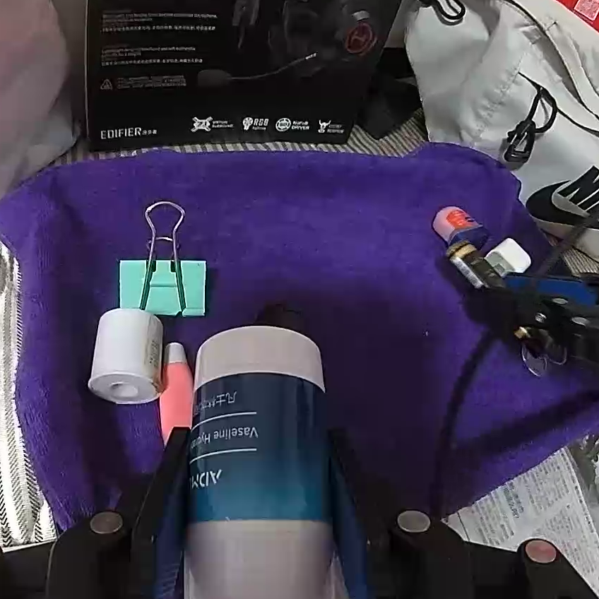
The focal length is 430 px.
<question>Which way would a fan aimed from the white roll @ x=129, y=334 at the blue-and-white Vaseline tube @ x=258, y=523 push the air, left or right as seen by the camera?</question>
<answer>right</answer>
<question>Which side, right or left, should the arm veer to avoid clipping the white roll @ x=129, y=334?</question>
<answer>right</answer>
